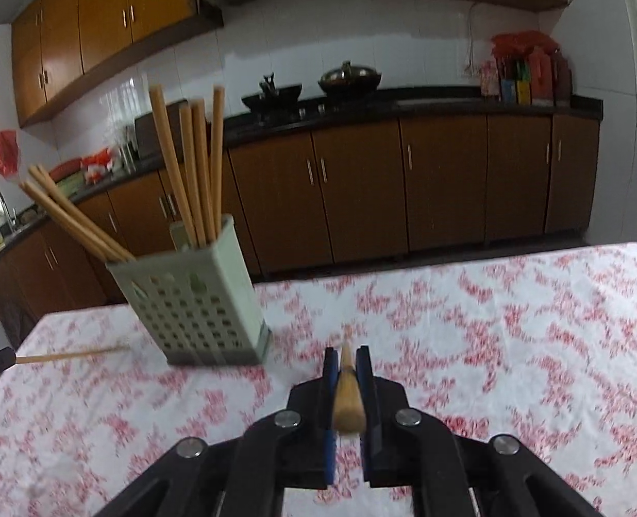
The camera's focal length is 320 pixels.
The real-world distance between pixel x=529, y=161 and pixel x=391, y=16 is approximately 1.12 m.
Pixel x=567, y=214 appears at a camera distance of 1.33 m.
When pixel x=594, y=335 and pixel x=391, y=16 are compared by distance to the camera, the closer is pixel x=594, y=335.
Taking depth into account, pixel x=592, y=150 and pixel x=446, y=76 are 0.95 m apart.
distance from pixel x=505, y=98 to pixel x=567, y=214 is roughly 0.75 m
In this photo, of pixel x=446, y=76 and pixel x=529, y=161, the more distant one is pixel x=446, y=76.
